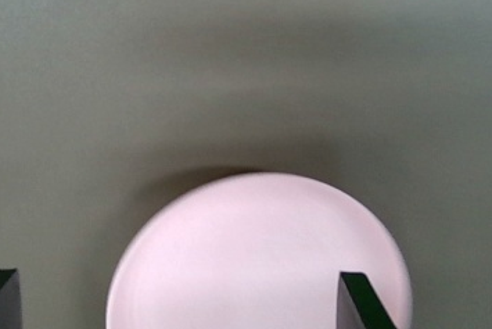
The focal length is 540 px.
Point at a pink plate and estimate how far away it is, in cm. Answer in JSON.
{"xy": [222, 308], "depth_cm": 36.8}
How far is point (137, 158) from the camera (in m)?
0.35
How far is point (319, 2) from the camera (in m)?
0.35
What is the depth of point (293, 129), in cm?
36.1
